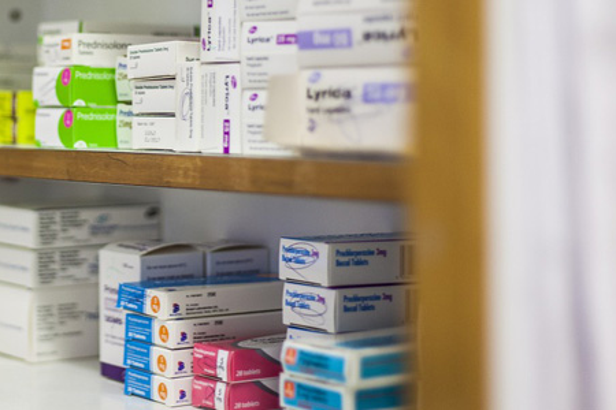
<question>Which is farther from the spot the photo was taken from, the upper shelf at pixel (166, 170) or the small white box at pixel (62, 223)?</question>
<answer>small white box</answer>
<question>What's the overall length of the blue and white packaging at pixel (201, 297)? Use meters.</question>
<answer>0.12</answer>
